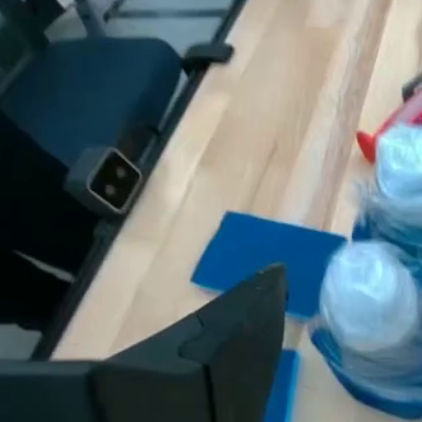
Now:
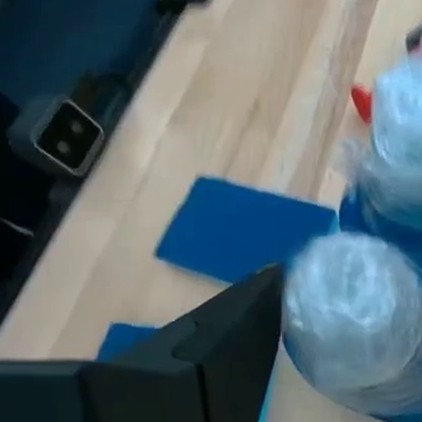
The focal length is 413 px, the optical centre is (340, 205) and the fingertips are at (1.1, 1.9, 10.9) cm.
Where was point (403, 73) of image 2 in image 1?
[395, 135]
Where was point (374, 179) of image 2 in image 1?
[378, 208]
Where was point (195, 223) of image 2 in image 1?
[225, 252]
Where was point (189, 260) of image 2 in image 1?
[221, 284]
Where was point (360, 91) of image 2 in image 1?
[364, 135]
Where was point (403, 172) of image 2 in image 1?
[399, 202]
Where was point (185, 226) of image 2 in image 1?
[216, 255]
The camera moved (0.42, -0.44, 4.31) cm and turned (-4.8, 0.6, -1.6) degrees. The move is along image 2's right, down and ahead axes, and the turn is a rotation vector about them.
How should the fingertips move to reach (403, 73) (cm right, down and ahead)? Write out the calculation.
Same point in image 1: (395, 135)
Lens distortion: small
Corrected for the turn = (395, 135) rotated by (4.8, -0.6, 1.6) degrees = (394, 100)
Shift in y = 100 - 73 = 27 px
Pixels from centre = 100 - 205 = -105 px
Depth = (focal length * move down - pixels from centre * move ahead) / shift = (413 * (-0.44) - (-105) * 4.31) / 27 = (-181.72 - (-452.55)) / 27 = 270.83 / 27 = 10.0 cm
Right of the camera = (x - centre x) * depth / focal length = (403 - 340) * 10.0 / 413 = 1.5 cm
Down from the camera = (y - centre y) * depth / focal length = (73 - 205) * 10.0 / 413 = -3.2 cm
From the fingertips = (right, down, depth) - fingertips = (1.5, -3.2, 10.0) - (1.1, 1.9, 10.9) = (0.4, -5.1, -0.9) cm
Between the fingers? no
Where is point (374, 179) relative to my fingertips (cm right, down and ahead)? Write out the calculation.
Same point in image 1: (378, 208)
Lens distortion: small
Corrected for the turn = (378, 208) rotated by (4.8, -0.6, 1.6) degrees = (374, 174)
Shift in y = 174 - 179 = -5 px, too small to triangulate
Depth ≈ 10.6 cm
Right of the camera = (x - centre x) * depth / focal length = (374 - 340) * 10.6 / 413 = 0.9 cm
Down from the camera = (y - centre y) * depth / focal length = (179 - 205) * 10.6 / 413 = -0.7 cm
From the fingertips = (right, down, depth) - fingertips = (0.9, -0.7, 10.6) - (1.1, 1.9, 10.9) = (-0.2, -2.6, -0.3) cm
Between the fingers? no
